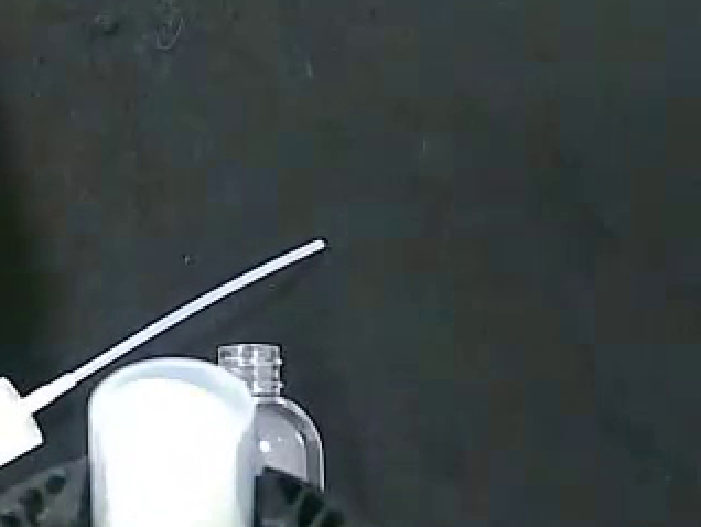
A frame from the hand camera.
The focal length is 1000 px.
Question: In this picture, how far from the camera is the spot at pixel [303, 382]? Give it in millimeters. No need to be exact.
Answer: 310 millimeters

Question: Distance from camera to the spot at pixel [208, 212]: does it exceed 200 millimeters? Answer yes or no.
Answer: yes

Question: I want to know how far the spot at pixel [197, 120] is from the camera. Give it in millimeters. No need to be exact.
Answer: 316 millimeters

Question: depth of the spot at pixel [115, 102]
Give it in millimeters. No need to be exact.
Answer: 313 millimeters

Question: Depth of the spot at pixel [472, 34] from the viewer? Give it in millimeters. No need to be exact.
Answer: 332 millimeters

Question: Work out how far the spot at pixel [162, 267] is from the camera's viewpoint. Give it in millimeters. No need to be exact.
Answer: 308 millimeters

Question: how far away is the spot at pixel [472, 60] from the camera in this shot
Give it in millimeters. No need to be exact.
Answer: 331 millimeters

